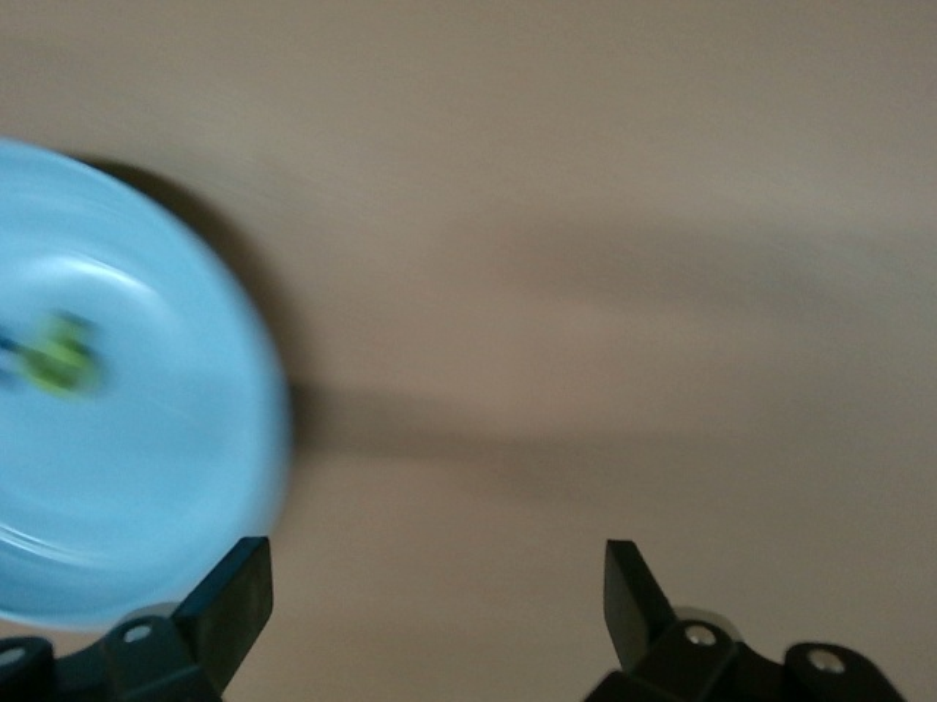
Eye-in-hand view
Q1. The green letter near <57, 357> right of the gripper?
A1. Nope.

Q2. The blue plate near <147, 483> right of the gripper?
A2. Nope.

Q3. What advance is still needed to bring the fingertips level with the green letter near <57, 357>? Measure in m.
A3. 0.071 meters or so.

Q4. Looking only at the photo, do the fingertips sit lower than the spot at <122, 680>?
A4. Nope.

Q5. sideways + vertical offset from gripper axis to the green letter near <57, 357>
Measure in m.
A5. It's 0.160 meters left and 0.056 meters up in the gripper's frame.

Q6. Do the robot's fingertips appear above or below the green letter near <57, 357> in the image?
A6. The robot's fingertips appear below the green letter near <57, 357> in the image.

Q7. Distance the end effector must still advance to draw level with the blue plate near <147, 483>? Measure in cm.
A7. 7.9 centimeters in the pointing direction.

